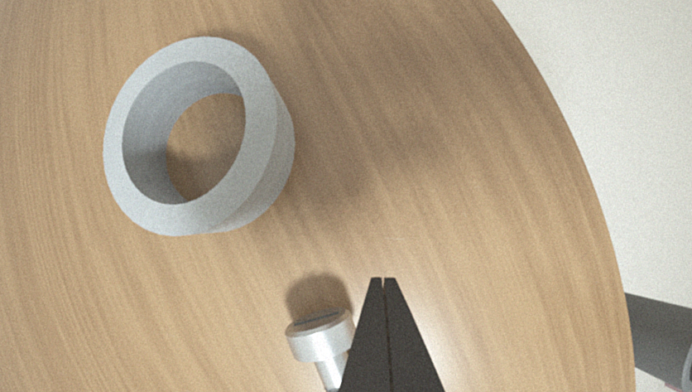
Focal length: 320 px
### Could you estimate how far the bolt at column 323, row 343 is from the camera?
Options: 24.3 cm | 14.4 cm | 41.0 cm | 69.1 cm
14.4 cm

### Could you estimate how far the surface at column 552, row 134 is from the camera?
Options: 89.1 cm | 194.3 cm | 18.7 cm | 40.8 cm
18.7 cm

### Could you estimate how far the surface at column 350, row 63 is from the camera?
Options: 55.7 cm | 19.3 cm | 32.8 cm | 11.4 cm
19.3 cm

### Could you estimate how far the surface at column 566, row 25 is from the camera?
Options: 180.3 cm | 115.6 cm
115.6 cm

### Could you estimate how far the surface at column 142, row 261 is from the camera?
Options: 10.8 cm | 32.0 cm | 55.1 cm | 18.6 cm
18.6 cm

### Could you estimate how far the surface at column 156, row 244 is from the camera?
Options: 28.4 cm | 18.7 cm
18.7 cm

